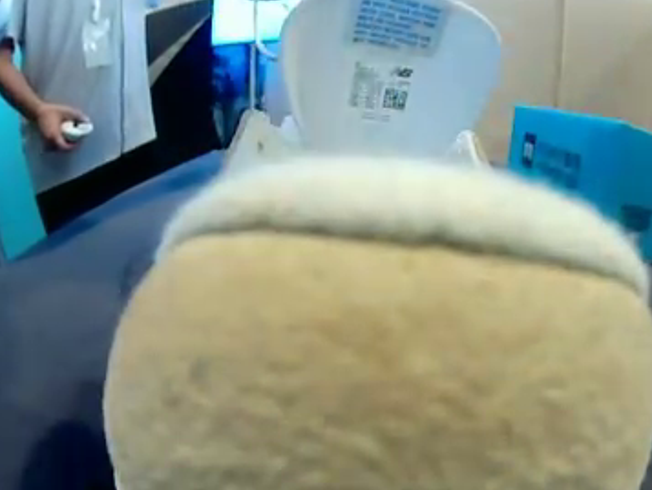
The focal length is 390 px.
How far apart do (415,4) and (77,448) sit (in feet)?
0.68

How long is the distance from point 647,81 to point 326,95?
235.5 cm

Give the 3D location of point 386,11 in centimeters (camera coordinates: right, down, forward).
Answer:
(1.4, -6.5, 9.1)

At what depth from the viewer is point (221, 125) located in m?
2.11

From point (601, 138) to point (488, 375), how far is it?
0.41 meters

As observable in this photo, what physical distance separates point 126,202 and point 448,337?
57.1cm

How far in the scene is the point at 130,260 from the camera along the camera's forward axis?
0.32 m

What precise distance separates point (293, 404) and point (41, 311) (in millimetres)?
303

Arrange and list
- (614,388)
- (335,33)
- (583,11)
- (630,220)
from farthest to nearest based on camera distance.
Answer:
(583,11)
(630,220)
(335,33)
(614,388)

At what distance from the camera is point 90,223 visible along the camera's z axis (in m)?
0.43

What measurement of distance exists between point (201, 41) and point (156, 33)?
30.1 centimetres

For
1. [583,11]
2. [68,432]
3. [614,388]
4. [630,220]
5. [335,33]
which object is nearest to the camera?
[614,388]

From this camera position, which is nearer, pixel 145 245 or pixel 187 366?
pixel 187 366

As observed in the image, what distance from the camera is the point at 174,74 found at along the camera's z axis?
164.8cm

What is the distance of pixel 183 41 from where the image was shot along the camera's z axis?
1542mm

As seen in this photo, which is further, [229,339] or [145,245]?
[145,245]

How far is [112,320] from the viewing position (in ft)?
0.74

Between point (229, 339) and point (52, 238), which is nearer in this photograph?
point (229, 339)

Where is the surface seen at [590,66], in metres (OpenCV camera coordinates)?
(1.326, -1.006, 1.513)

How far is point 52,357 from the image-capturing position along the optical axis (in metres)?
0.19

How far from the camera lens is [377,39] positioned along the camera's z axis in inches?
3.86

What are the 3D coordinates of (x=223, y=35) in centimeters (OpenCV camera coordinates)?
(-53.8, -108.2, 172.0)

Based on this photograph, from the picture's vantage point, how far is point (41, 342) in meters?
0.20
